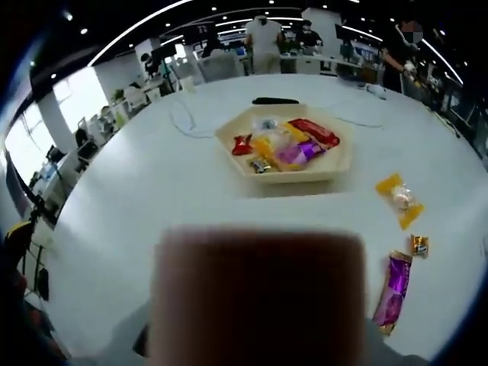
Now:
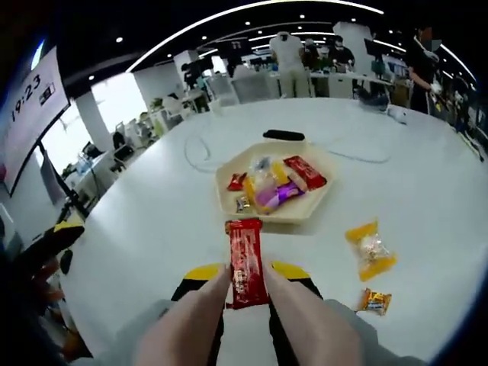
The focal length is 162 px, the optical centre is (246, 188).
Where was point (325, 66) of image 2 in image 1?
[293, 48]
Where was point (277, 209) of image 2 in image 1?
[305, 166]
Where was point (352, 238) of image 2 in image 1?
[383, 190]
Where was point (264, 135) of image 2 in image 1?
[253, 102]
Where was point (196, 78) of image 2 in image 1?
[158, 65]
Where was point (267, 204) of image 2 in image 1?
[294, 161]
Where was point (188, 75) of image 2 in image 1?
[149, 65]
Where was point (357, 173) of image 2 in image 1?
[360, 135]
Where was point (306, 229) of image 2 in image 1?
[336, 187]
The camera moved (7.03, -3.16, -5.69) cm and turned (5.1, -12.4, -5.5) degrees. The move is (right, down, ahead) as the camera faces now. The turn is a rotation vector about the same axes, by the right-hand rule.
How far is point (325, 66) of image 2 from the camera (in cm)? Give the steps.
Match in image 1: (293, 48)
Lens distortion: too large to triangulate
Depth ≈ 191.6 cm
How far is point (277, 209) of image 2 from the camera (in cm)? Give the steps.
Match in image 1: (305, 166)
Lens distortion: small
Corrected for the turn = (305, 166) rotated by (-5.1, 12.4, 5.5) degrees = (350, 187)
Shift in x = 350 − 277 = 73 px
Pixels from centre = 350 − 246 = 104 px
Depth = (focal length × move right − pixels from centre × move ahead) / shift = (162 × 7.03 − 104 × (-5.69)) / 73 = (1138.86 − (-591.76)) / 73 = 1730.62 / 73 = 23.7 cm
